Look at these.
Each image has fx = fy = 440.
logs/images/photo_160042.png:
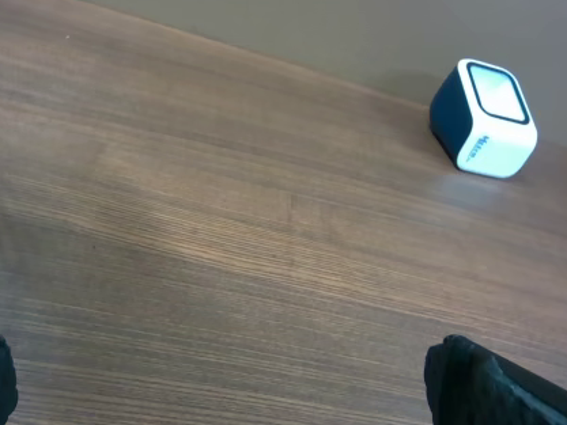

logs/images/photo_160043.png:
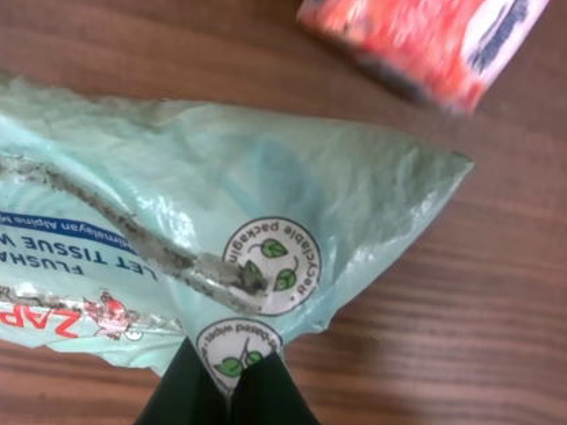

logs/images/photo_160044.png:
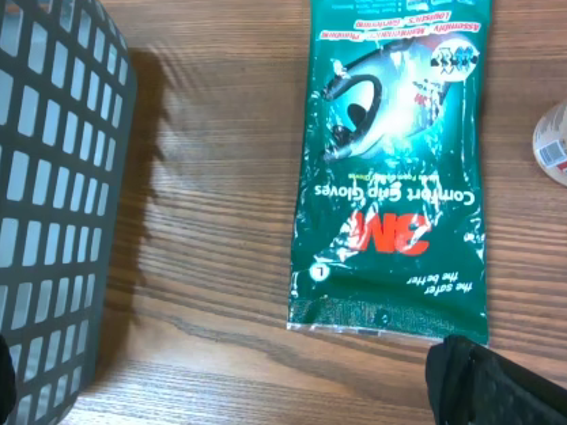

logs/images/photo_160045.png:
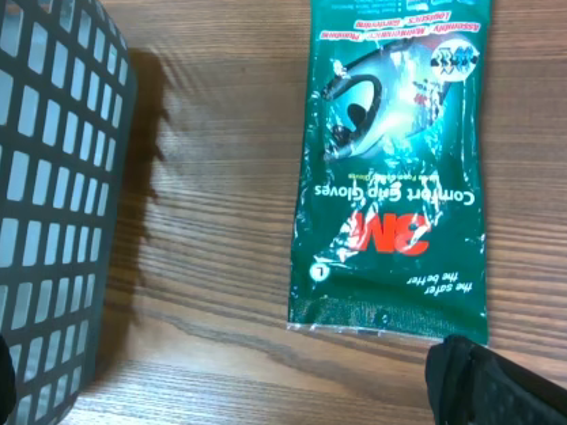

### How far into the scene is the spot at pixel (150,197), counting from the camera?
about 38.9 cm

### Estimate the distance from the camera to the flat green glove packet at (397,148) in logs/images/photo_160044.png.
about 34.8 cm

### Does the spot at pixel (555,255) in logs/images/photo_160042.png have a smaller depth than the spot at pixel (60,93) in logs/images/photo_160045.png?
no

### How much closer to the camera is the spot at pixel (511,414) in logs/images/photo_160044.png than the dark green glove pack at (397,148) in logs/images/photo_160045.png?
27.2 cm

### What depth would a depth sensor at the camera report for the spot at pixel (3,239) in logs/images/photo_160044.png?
about 21.6 cm

